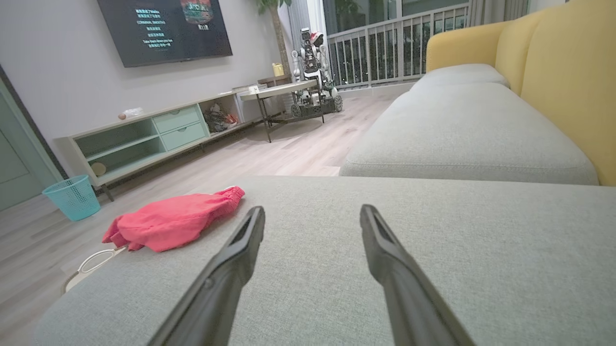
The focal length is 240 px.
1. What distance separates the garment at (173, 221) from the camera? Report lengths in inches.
15 in
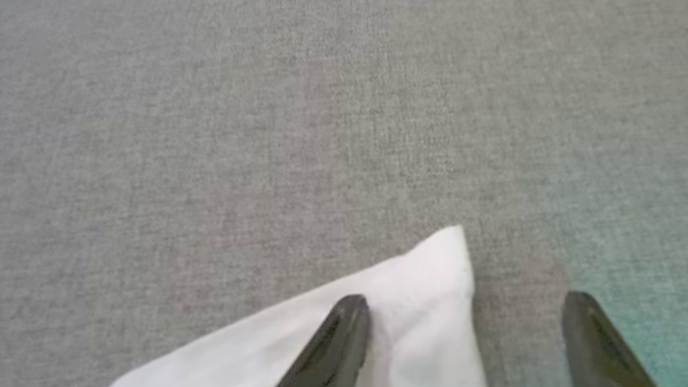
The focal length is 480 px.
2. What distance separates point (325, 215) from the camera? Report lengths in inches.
5 in
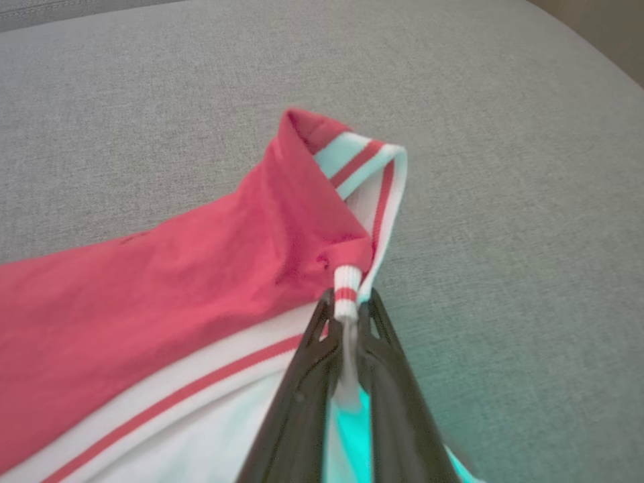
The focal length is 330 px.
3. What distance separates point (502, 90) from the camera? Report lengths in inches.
9 in
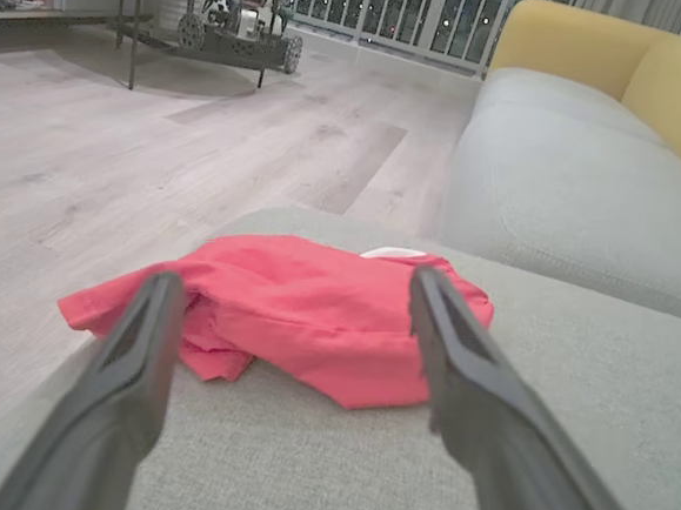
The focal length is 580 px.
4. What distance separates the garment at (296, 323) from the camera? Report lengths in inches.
12 in
